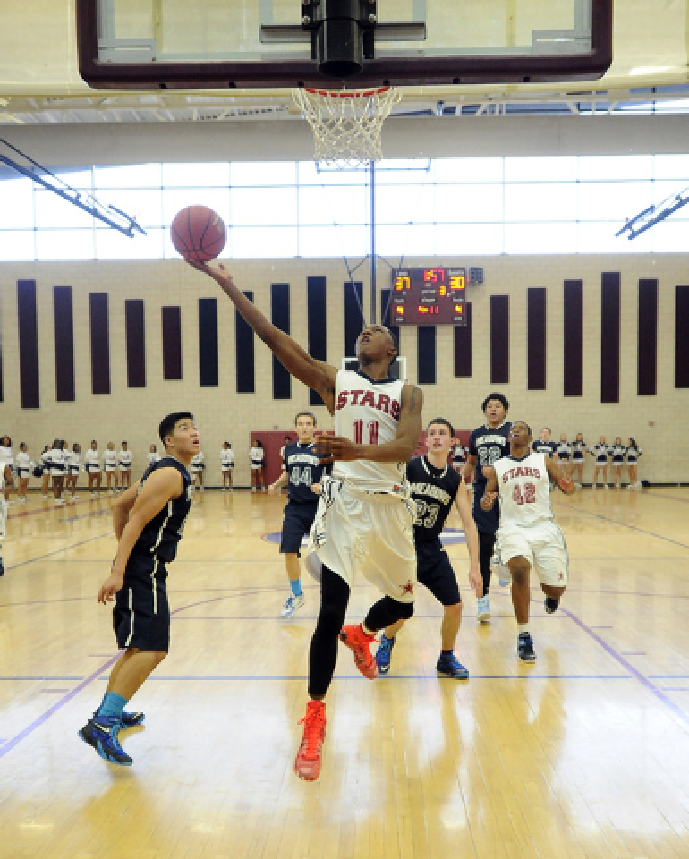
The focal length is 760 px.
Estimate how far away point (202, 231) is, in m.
3.955
